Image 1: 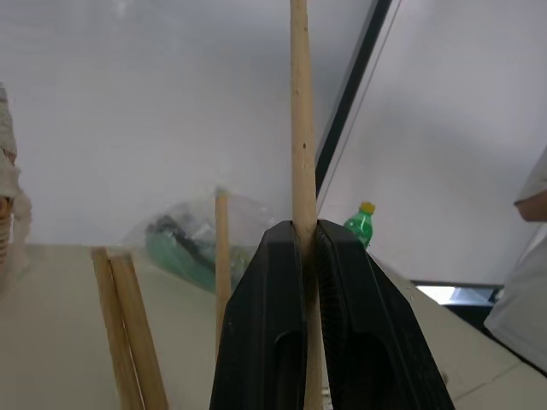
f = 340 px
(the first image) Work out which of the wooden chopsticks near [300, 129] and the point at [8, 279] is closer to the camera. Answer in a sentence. Looking at the wooden chopsticks near [300, 129] and the point at [8, 279], what sits nearer the lens is the wooden chopsticks near [300, 129].
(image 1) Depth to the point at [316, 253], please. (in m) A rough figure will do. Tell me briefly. The point at [316, 253] is at a depth of 0.09 m.
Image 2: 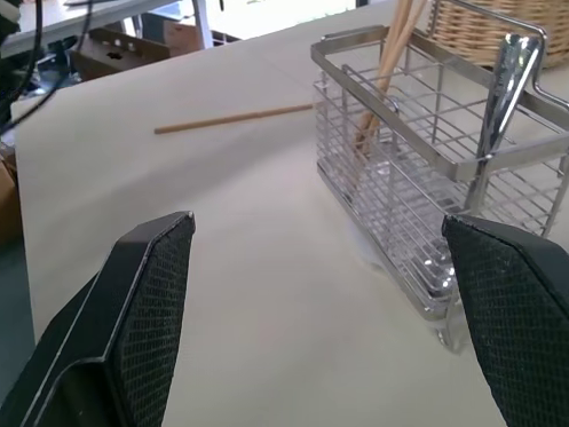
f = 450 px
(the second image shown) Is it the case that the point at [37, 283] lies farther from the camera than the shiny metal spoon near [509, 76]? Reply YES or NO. YES
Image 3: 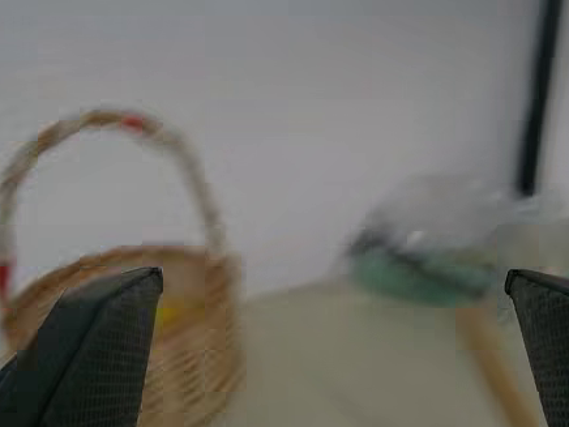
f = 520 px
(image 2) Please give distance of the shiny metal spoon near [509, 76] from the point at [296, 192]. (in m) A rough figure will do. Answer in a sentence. The actual distance between the shiny metal spoon near [509, 76] and the point at [296, 192] is close to 0.21 m.
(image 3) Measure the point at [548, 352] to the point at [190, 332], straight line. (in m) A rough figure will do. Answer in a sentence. The direct distance between the point at [548, 352] and the point at [190, 332] works out to 0.35 m.
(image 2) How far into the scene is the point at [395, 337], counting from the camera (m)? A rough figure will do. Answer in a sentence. The point at [395, 337] has a depth from the camera of 0.31 m.
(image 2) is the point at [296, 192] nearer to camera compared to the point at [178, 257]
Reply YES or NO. NO
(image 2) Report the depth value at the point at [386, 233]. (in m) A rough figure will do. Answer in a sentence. From the lens, the point at [386, 233] is about 0.36 m away.
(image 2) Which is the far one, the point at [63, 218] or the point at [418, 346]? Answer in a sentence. Comparing how far the point at [63, 218] and the point at [418, 346] are from the camera, the farther is the point at [63, 218].
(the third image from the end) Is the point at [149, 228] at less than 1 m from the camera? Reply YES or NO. YES
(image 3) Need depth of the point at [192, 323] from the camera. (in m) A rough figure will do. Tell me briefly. The scene depth at the point at [192, 323] is 0.41 m.
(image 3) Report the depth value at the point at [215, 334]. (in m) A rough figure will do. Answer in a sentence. The range from the camera to the point at [215, 334] is 0.44 m.
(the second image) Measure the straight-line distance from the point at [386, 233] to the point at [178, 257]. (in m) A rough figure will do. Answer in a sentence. The direct distance between the point at [386, 233] and the point at [178, 257] works out to 0.29 m.
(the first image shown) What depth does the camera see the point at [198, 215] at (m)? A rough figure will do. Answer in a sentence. The distance from the camera to the point at [198, 215] is 0.51 m.
